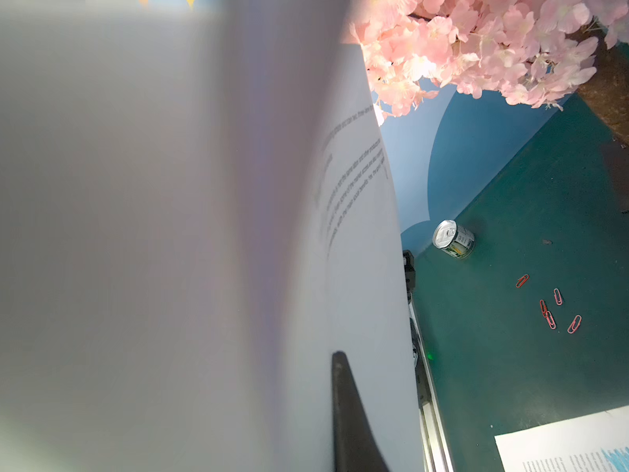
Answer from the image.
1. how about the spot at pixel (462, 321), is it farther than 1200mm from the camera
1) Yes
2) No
2) No
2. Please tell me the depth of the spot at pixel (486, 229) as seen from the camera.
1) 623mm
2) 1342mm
1) 623mm
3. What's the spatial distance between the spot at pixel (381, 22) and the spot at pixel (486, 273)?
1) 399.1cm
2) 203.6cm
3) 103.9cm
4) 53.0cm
4) 53.0cm
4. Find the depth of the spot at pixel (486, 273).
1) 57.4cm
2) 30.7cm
1) 57.4cm
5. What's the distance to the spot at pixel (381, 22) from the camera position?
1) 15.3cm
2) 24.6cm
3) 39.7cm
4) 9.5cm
2) 24.6cm
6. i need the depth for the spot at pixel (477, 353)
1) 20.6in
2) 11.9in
1) 20.6in
